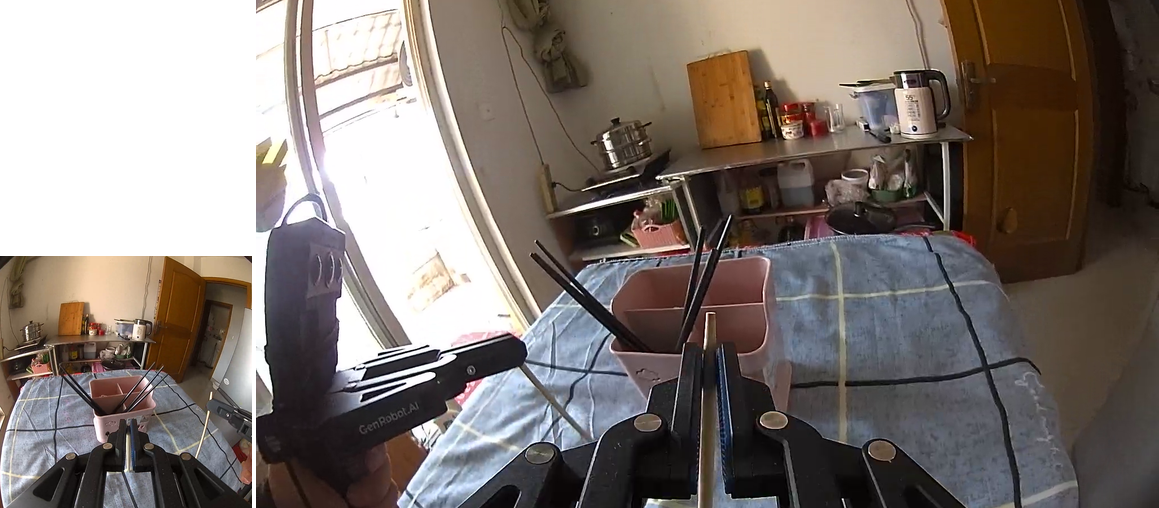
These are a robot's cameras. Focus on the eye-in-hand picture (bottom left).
Answer this for the image: point (89, 416) closer to the camera than the pink caddy at (123, 411)?
a. Yes b. No
b. No
In this image, which is closer: point (114, 478) or point (54, 421)?
a. point (114, 478) b. point (54, 421)
a. point (114, 478)
Find the distance between point (212, 332) and the pink caddy at (123, 411).
a. 328 inches b. 155 inches
b. 155 inches
what depth is point (212, 332) at
a. 278 inches b. 66 inches c. 172 inches d. 106 inches
d. 106 inches
What's the z-distance of point (96, 462) from the camera?
a. 1 inch b. 2 inches
b. 2 inches
